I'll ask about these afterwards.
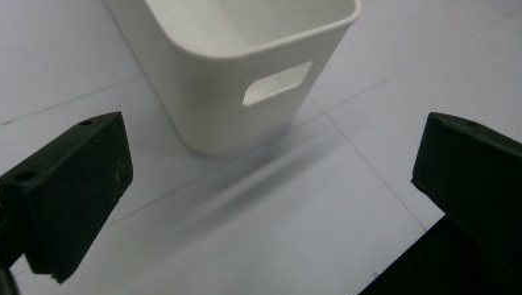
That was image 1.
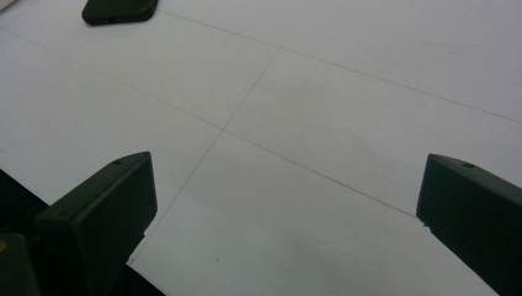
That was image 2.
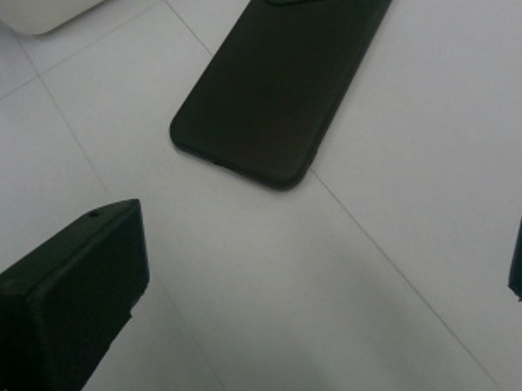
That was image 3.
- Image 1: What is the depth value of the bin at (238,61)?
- 11.0 centimeters.
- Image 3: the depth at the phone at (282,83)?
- 19.8 centimeters.
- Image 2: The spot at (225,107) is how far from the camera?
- I'd estimate 21.4 centimeters.
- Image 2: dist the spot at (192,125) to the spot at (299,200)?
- Close to 10.1 centimeters.
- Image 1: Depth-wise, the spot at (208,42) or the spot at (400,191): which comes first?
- The spot at (400,191) is in front.
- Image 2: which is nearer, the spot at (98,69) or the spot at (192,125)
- The nearer one is the spot at (192,125).
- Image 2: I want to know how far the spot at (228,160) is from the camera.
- Somewhere near 19.2 centimeters.
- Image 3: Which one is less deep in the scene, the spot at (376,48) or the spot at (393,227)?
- The spot at (393,227) is nearer the lens.
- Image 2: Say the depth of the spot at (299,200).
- The camera is 17.3 centimeters from the spot at (299,200).
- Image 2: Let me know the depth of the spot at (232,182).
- It's 18.5 centimeters away.
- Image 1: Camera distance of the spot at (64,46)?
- 21.3 centimeters, roughly.
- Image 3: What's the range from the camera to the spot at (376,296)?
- I'd say 16.2 centimeters.
